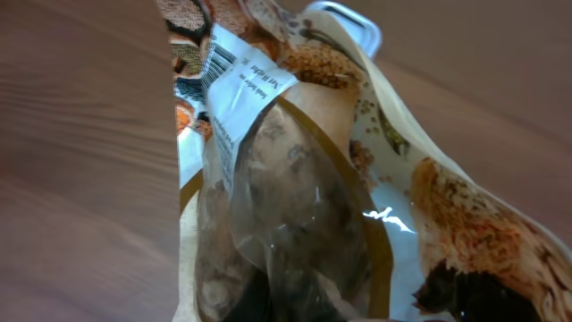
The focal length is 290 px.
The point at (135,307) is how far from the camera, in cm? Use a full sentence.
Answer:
Along the camera's viewing axis, the point at (135,307) is 28.3 centimeters out.
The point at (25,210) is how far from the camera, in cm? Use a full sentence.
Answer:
Along the camera's viewing axis, the point at (25,210) is 29.6 centimeters out.
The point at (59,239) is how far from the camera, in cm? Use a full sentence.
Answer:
Along the camera's viewing axis, the point at (59,239) is 29.2 centimeters out.
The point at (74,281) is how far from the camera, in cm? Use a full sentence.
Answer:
Along the camera's viewing axis, the point at (74,281) is 28.2 centimeters out.
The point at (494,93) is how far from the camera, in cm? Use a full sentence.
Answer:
Along the camera's viewing axis, the point at (494,93) is 43.8 centimeters out.
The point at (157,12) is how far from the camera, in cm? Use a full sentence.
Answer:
Along the camera's viewing axis, the point at (157,12) is 40.7 centimeters out.
